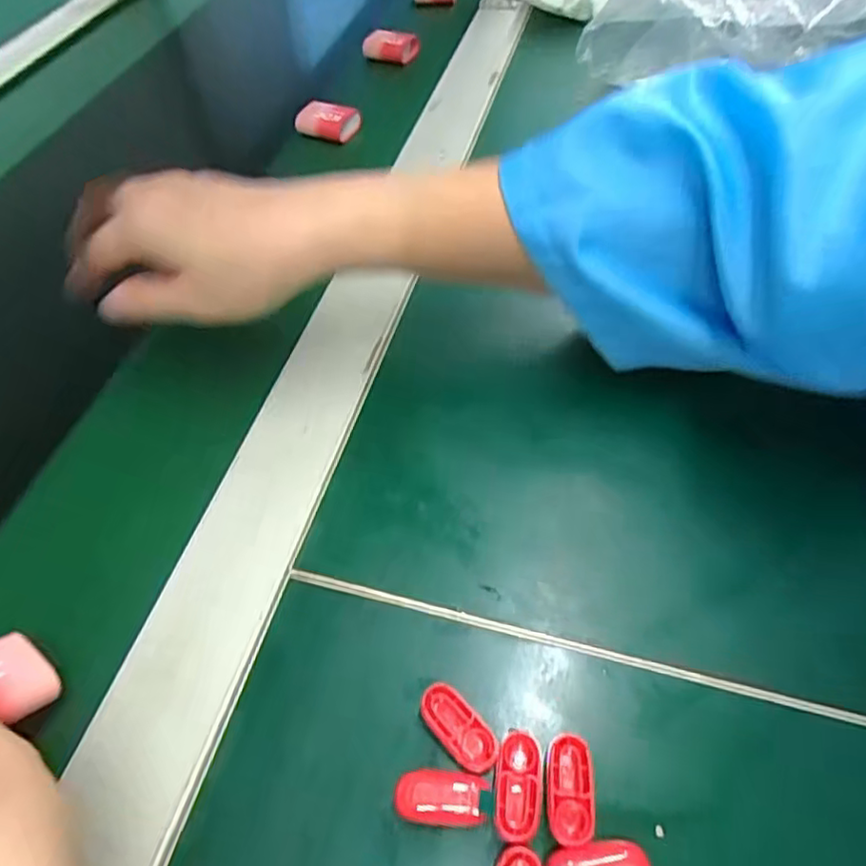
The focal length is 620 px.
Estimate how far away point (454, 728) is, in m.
0.23
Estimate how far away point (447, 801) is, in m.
0.21
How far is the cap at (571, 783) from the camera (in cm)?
22.0
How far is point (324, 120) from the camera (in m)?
0.48
